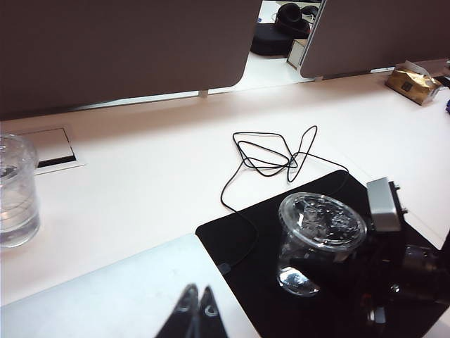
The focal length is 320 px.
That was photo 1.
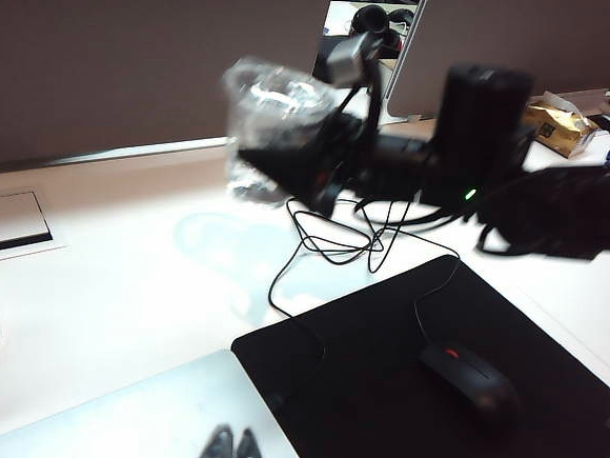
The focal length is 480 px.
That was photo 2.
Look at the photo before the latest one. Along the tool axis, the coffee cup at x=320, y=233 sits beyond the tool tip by 0.212 m.
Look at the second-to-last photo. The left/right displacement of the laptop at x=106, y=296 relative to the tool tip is 0.136 m left.
